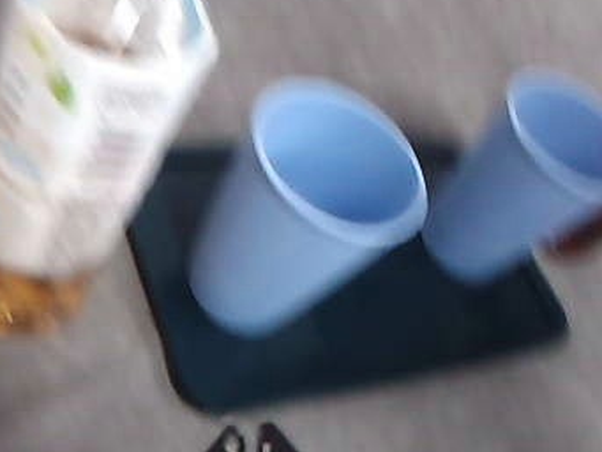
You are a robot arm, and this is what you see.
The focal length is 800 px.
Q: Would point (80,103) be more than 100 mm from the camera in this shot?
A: yes
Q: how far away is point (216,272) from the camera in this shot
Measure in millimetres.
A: Estimated at 375 mm.
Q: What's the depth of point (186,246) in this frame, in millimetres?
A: About 416 mm from the camera.
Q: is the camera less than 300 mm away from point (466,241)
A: no
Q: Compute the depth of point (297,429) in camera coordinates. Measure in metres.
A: Looks like 0.387 m.
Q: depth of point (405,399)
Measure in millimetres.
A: Roughly 428 mm.
